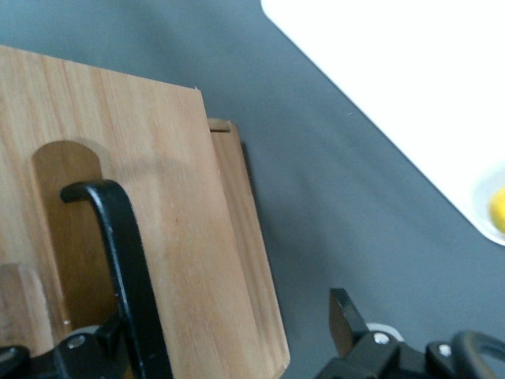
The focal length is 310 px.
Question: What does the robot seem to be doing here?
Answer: Reaching toward a wooden object

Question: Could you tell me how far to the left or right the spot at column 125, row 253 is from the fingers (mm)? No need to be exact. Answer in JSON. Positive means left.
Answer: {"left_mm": 39}

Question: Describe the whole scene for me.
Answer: A light wooden object with a darker, rounded brown patch sits on the left of a plain grey surface. A white tray-like item with something yellow at its edge is in the upper right. Black mechanical parts come in from the bottom of the view, including a long curved piece in front of the wood.

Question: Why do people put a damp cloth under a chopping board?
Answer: It stops the board from sliding around while they cut.

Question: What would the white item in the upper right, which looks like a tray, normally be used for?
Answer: Holding or carrying things

